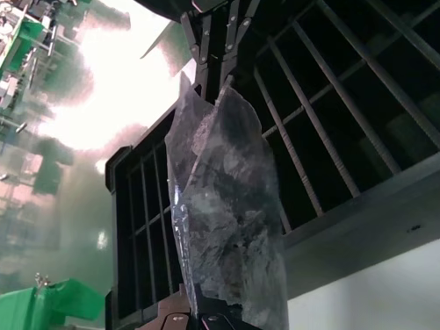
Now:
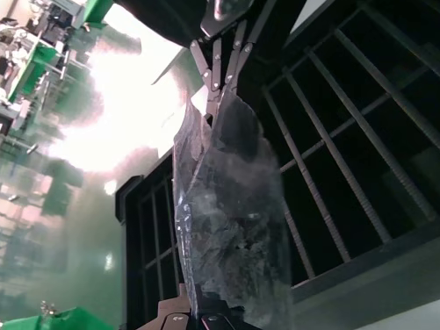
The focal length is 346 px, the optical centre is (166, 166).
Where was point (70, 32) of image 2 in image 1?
[57, 6]
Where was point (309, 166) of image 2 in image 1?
[289, 131]
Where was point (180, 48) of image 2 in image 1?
[169, 22]
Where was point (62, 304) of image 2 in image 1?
[56, 276]
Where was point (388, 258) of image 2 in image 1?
[356, 210]
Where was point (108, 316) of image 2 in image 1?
[101, 289]
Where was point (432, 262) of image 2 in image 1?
[396, 214]
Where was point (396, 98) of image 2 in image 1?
[371, 65]
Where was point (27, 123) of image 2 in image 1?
[15, 101]
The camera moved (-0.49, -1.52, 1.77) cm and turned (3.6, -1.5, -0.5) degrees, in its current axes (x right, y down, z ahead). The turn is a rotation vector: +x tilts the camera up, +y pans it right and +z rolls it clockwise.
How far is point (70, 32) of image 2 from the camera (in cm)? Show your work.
In image 1: (57, 6)
Lens distortion: small
With the camera's turn undone = (57, 6) rotated by (-3.6, 1.5, 0.5) degrees = (71, 32)
Shift in x = 71 - 70 = 1 px, too small to triangulate
Depth by eye ≈ 717.0 cm
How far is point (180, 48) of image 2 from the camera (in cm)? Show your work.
In image 1: (169, 22)
Lens distortion: small
With the camera's turn undone = (169, 22) rotated by (-3.6, 1.5, 0.5) degrees = (179, 47)
Shift in x = 179 - 180 = -1 px, too small to triangulate
Depth by eye ≈ 109.0 cm
